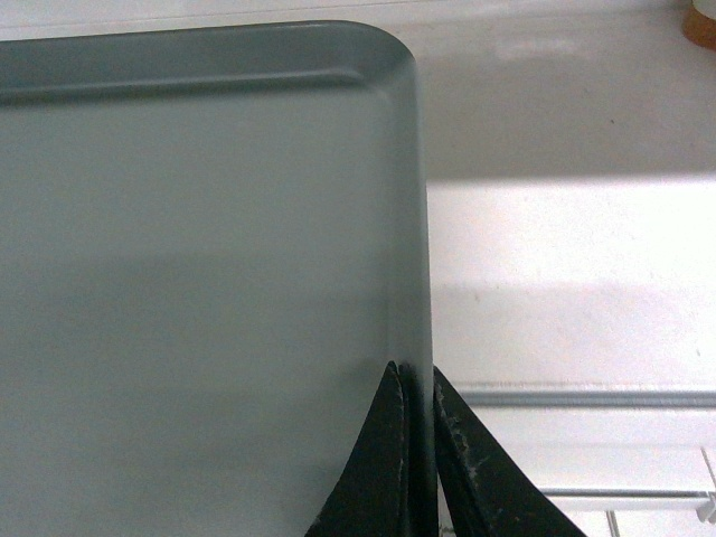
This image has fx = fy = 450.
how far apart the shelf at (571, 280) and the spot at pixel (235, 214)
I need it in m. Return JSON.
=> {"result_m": 0.188}
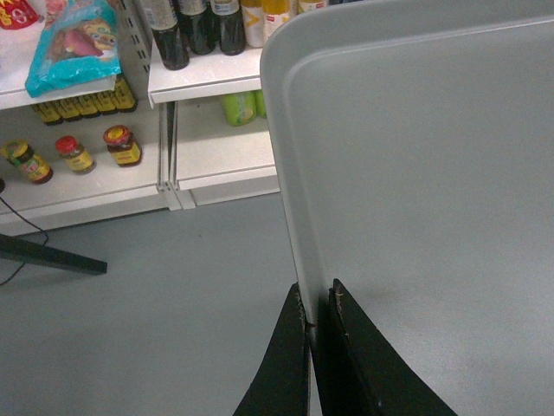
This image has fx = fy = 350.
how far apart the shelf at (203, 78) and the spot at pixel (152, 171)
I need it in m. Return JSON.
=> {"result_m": 0.339}
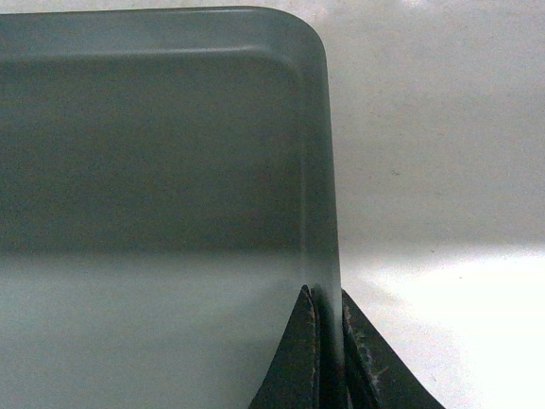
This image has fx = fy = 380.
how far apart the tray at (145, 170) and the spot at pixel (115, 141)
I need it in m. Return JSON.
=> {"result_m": 0.023}
